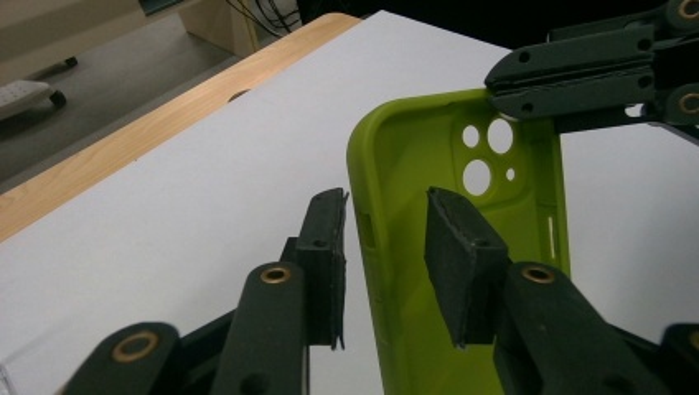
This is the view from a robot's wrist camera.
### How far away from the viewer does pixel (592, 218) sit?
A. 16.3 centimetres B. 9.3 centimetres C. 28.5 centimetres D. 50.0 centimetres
C

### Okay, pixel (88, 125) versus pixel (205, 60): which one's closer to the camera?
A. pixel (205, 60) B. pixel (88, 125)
B

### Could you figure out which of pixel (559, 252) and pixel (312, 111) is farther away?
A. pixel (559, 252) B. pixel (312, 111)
B

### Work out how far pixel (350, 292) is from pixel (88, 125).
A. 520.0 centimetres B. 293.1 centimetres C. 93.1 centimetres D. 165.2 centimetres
D

